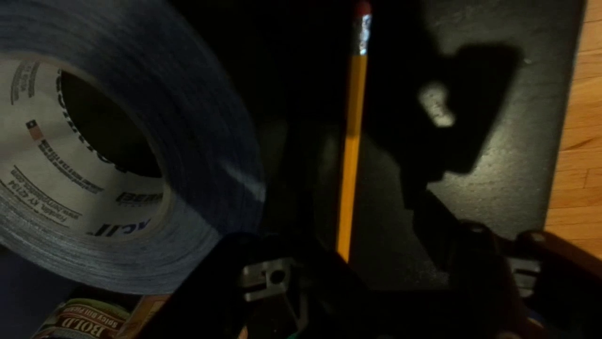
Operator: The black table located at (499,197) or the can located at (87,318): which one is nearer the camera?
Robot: The black table sits closer.
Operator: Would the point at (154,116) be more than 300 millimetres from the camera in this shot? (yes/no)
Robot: no
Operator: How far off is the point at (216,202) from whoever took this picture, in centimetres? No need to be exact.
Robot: Depth: 13 centimetres.
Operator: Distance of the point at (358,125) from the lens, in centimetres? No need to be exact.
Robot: Looks like 16 centimetres.
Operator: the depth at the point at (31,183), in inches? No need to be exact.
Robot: Approximately 6 inches.
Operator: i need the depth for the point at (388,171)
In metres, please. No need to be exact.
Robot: About 0.17 metres.
